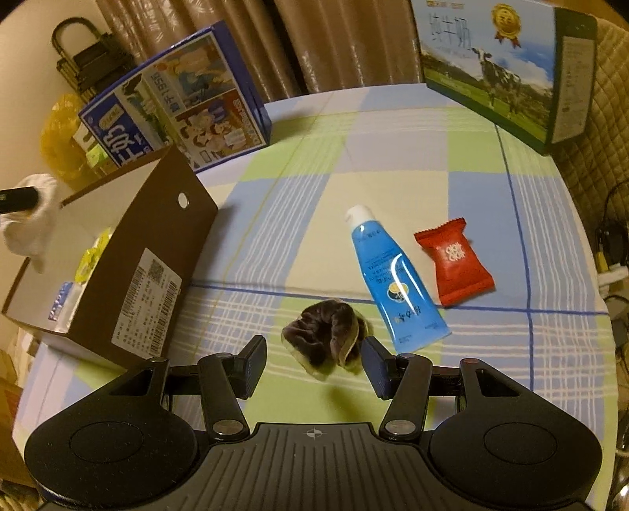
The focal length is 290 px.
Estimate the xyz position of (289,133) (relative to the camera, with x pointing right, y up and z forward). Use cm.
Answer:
(-4.2, 23.4, 46.1)

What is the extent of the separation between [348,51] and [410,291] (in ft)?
4.548

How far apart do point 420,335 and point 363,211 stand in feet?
0.412

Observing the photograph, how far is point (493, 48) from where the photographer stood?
241 mm

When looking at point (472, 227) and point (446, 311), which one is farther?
point (472, 227)

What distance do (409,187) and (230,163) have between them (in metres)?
0.306

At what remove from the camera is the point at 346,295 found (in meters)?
0.259

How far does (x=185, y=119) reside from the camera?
15.37 inches

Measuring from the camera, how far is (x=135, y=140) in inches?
15.79

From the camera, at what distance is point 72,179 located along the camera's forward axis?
120.3 cm

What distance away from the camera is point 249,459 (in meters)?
0.048

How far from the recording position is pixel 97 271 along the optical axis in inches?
8.00

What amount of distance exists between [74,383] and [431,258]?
0.479 m

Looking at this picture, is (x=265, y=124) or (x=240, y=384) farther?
(x=265, y=124)

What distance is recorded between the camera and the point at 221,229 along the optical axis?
0.366m

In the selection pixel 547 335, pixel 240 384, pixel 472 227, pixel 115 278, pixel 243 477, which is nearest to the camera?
pixel 243 477

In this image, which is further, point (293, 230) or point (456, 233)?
point (293, 230)

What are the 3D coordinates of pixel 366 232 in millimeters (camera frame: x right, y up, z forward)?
(47, 35, 260)

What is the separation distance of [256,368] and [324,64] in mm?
1552

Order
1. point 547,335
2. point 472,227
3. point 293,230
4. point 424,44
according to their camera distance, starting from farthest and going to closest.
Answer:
point 424,44, point 293,230, point 472,227, point 547,335

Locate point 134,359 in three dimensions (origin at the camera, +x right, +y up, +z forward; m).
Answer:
(-0.171, -0.083, 0.234)

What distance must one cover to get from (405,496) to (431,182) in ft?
1.062

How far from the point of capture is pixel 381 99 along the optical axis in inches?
17.78
